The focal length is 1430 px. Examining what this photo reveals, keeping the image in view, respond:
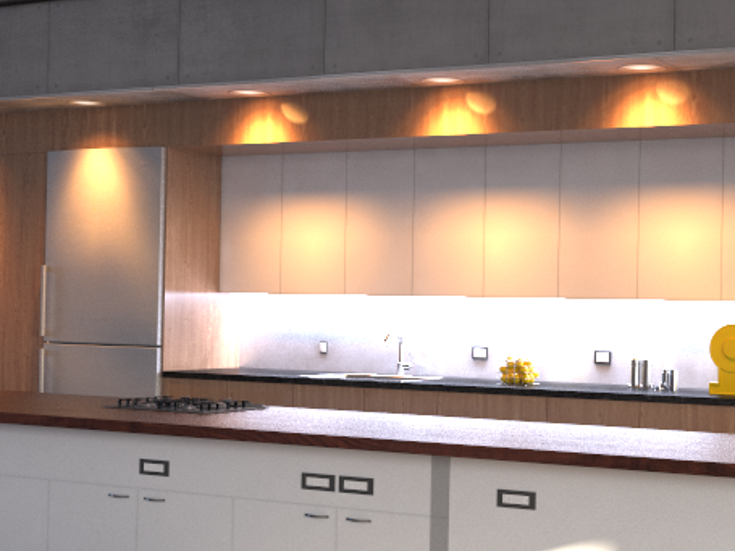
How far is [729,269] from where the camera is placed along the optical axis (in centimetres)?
767

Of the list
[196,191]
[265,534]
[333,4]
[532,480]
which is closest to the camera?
[532,480]

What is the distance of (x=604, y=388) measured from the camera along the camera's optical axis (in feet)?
25.6

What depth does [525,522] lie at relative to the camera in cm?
536

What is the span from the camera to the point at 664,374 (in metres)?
7.79

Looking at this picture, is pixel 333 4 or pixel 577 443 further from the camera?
pixel 333 4

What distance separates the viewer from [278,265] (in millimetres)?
9233

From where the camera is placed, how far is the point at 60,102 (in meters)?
9.18

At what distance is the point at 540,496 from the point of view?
5.33 metres

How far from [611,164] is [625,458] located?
3315 mm

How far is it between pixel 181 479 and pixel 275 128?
2.97m

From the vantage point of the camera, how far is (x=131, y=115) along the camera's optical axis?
362 inches

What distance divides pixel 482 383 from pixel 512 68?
6.04 feet

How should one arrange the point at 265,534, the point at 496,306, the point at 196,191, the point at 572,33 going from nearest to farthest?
1. the point at 265,534
2. the point at 572,33
3. the point at 496,306
4. the point at 196,191

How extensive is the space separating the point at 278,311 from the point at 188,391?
94cm

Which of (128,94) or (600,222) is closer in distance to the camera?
(600,222)

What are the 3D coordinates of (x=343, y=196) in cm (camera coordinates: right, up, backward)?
(-15, 49, -899)

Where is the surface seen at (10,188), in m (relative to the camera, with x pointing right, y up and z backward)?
(-2.36, 0.58, -9.72)

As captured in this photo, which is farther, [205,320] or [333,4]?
[205,320]

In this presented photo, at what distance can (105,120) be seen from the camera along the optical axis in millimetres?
9300

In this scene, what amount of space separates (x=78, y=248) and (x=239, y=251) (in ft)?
3.35

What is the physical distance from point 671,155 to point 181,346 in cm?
333

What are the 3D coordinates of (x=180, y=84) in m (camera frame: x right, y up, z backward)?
(-1.08, 1.10, -8.37)
